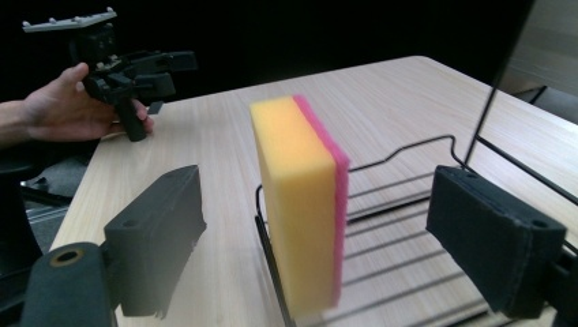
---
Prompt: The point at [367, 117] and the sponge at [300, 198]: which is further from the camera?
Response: point at [367, 117]

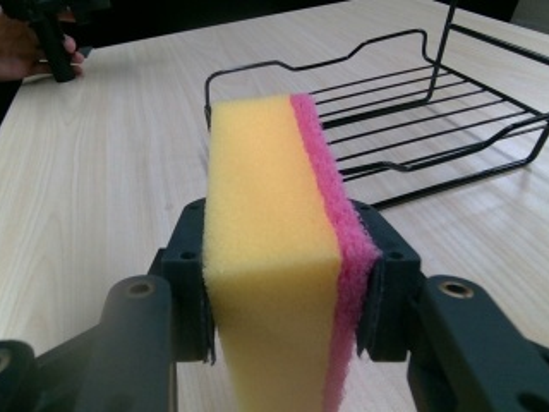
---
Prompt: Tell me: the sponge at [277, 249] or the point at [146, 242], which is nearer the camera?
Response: sponge at [277, 249]

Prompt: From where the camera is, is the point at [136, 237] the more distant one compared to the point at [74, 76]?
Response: no

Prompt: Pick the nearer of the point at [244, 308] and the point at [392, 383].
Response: point at [244, 308]

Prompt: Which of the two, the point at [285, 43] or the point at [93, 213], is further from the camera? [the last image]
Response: point at [285, 43]

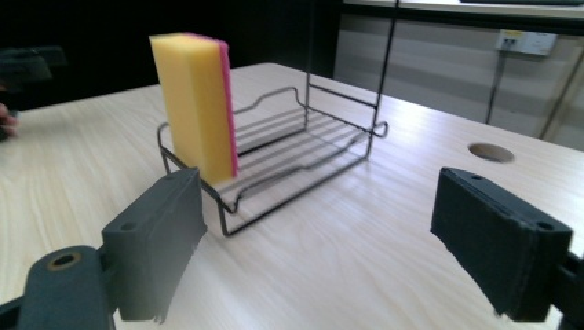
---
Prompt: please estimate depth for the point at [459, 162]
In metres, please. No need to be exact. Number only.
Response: 0.34

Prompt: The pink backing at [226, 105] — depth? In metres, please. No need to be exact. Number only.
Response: 0.22

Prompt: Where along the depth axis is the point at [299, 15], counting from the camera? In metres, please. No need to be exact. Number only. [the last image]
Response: 1.14

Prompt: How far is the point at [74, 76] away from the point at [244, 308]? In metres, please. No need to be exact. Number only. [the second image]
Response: 0.48

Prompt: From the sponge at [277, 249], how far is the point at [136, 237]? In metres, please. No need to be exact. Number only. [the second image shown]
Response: 0.19

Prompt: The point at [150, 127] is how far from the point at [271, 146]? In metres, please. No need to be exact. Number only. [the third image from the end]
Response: 0.36

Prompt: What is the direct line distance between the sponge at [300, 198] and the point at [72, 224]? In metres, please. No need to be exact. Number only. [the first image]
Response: 0.30

